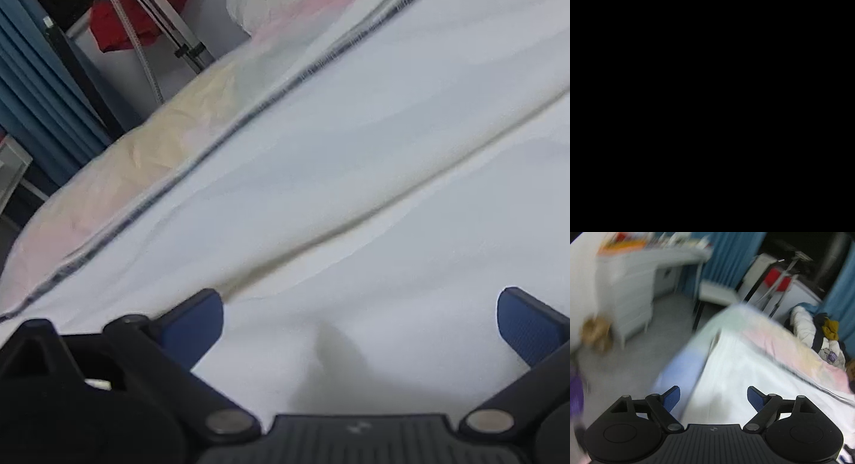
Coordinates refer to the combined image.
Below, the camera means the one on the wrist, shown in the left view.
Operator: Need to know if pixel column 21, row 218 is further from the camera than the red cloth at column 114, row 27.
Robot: yes
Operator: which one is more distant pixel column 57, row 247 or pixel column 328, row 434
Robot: pixel column 57, row 247
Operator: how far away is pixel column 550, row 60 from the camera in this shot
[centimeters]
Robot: approximately 23.5 centimetres
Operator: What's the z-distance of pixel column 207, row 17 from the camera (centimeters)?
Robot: approximately 153.6 centimetres
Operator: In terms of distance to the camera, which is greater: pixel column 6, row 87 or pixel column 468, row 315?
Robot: pixel column 6, row 87
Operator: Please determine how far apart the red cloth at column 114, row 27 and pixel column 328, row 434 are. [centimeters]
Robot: approximately 157.4 centimetres
